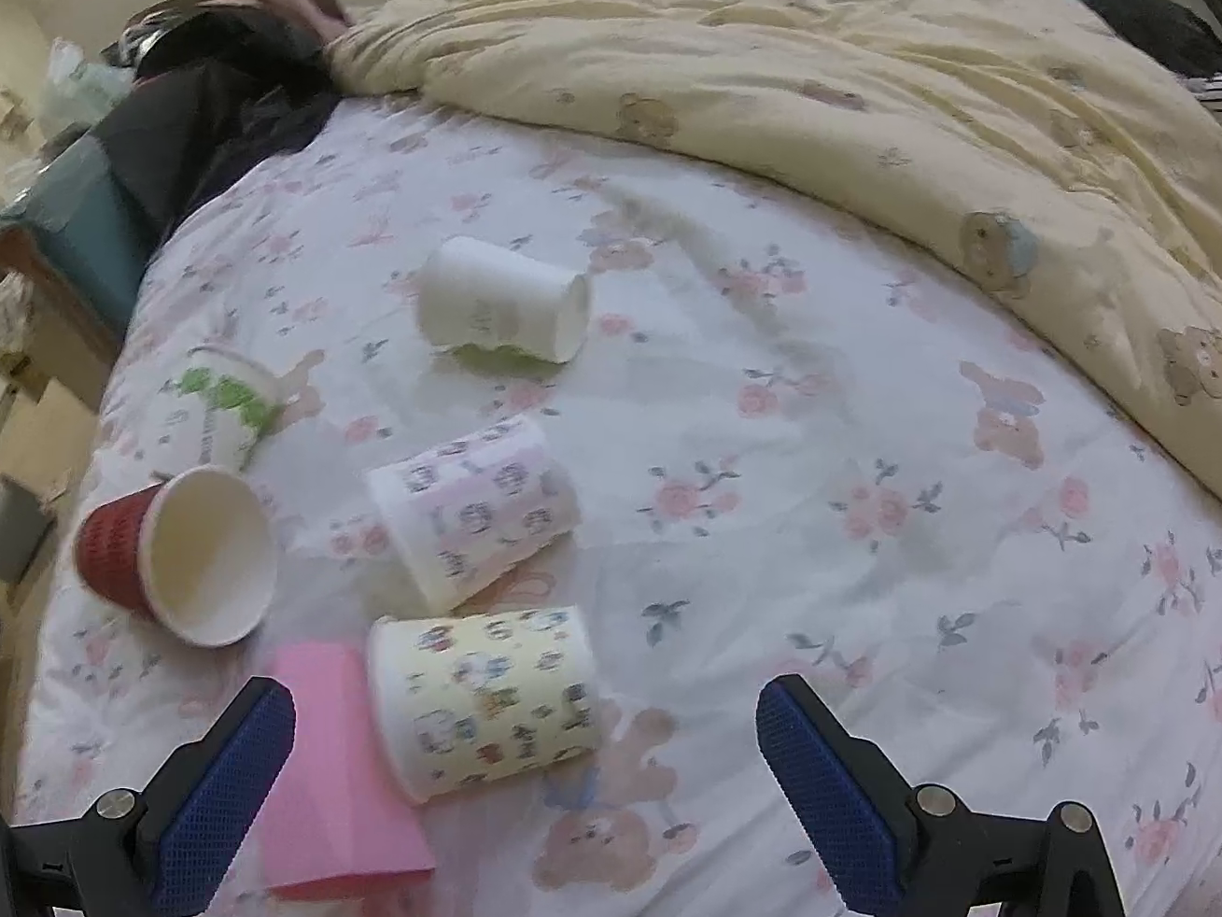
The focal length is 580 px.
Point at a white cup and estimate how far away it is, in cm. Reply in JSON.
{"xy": [501, 305], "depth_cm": 28.6}
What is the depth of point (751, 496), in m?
0.246
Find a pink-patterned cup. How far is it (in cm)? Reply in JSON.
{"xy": [469, 518], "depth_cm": 21.3}
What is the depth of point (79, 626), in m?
0.289
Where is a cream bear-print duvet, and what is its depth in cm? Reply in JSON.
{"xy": [924, 112], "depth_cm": 27.5}
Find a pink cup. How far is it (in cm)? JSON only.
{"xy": [333, 794], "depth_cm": 16.9}
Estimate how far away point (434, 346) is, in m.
0.346
